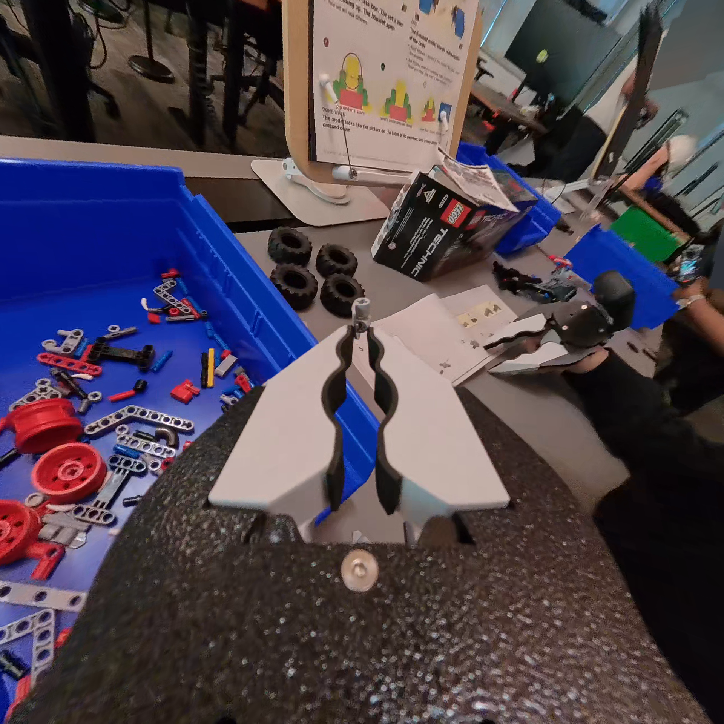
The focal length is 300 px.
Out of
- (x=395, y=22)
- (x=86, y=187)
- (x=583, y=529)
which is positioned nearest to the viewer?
(x=583, y=529)

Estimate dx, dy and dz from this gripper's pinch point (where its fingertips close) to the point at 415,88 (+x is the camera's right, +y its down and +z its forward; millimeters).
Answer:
(72, -355, 258)

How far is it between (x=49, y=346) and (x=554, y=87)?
20.675 feet

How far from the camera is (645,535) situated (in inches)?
12.40

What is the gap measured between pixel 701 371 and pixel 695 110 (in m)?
6.156

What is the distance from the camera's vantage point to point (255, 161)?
49.9 centimetres

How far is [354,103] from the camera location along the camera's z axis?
1.178 ft

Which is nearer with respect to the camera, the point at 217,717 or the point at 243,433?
the point at 217,717

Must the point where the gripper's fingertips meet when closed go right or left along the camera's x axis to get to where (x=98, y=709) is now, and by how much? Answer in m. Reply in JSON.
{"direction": "left", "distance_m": 0.032}

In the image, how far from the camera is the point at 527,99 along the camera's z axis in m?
4.322

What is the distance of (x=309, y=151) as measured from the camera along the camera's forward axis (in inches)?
13.64

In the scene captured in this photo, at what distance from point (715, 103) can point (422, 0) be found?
7.011m

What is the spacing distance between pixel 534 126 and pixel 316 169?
4.161 m

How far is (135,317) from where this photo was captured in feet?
0.897

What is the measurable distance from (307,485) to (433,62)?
56.4 centimetres

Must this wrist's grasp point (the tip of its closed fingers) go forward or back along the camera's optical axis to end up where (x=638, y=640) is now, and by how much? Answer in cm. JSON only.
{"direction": "back", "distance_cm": 10.7}

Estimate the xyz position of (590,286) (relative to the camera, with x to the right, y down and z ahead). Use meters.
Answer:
(0.459, -0.152, 0.610)

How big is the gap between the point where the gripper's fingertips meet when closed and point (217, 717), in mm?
130

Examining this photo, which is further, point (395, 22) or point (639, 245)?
point (639, 245)

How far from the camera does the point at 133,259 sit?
0.918 ft

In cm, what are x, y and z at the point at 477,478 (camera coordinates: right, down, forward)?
(2.6, 2.7, 6.9)

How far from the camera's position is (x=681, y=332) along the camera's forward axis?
1022 mm

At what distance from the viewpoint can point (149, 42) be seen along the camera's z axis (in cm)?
187.0

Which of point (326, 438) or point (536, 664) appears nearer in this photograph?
point (536, 664)

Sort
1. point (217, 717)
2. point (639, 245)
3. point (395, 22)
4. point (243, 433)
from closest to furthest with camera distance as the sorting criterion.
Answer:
point (217, 717) < point (243, 433) < point (395, 22) < point (639, 245)

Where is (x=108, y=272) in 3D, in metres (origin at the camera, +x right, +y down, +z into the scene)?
(-0.229, -0.080, 0.273)

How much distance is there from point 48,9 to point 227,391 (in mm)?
601
